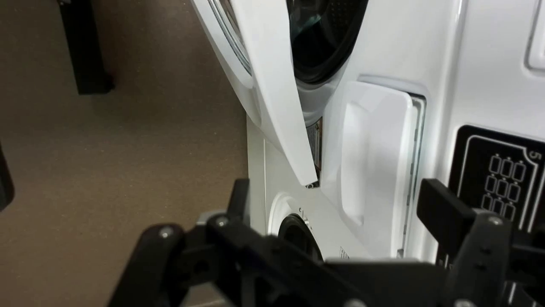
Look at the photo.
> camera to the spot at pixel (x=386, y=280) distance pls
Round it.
around 0.09 m
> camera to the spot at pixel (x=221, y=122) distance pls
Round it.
around 0.98 m
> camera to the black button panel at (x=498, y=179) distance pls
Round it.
around 0.16 m
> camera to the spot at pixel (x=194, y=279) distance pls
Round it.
around 0.11 m
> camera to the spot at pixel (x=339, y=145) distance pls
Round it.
around 0.31 m
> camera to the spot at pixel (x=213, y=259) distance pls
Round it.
around 0.11 m
